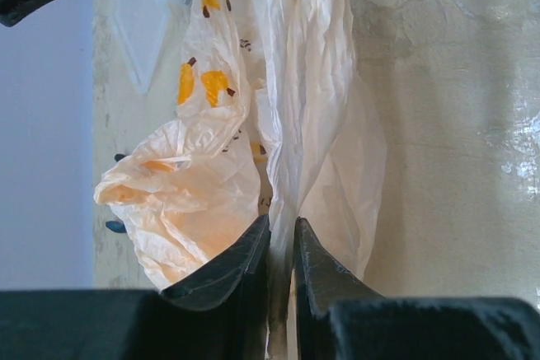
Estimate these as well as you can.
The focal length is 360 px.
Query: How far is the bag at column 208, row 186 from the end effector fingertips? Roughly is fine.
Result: 101 millimeters
